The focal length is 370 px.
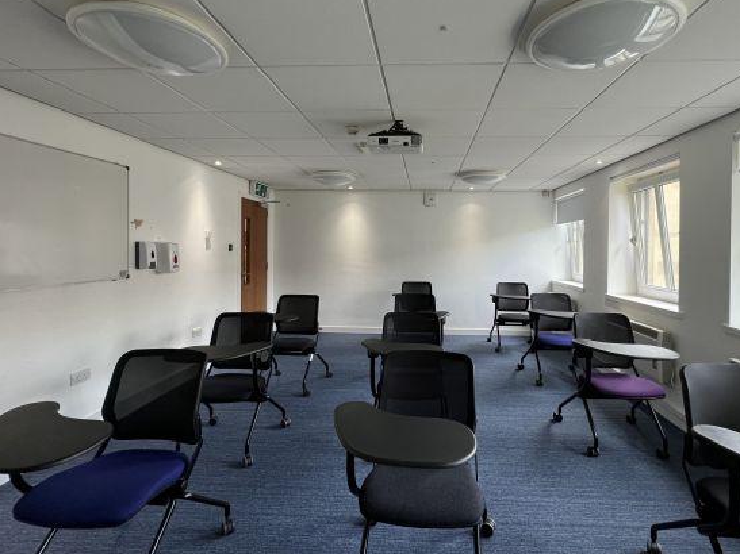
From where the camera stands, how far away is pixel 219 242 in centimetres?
539

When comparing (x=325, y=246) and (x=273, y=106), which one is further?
(x=325, y=246)

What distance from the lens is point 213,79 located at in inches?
92.2

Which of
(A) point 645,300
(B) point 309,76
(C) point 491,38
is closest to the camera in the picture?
(C) point 491,38

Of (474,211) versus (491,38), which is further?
(474,211)

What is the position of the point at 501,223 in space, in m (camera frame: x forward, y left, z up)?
(6.48, -2.41, 0.99)

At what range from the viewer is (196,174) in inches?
187

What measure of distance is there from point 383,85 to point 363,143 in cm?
88

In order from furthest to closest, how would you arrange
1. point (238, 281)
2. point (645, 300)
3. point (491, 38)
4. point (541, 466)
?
point (238, 281) > point (645, 300) > point (541, 466) > point (491, 38)

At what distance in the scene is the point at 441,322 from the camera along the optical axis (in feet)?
12.5

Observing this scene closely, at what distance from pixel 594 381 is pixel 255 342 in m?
2.90

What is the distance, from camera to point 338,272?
698 centimetres

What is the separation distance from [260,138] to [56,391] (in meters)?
2.59

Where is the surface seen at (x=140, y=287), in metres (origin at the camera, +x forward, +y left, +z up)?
(3.96, 2.24, -0.07)

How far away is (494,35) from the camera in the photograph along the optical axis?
1675 millimetres

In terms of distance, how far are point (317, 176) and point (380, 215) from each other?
2.00 m

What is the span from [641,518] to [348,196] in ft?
19.1

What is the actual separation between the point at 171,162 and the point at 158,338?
6.27 ft

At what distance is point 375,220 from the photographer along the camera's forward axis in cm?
680

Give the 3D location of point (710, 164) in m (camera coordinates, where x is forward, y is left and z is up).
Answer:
(2.70, -2.79, 0.92)

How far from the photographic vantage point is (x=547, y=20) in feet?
4.71

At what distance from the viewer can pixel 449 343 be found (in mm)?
6116

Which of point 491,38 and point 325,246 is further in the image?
point 325,246
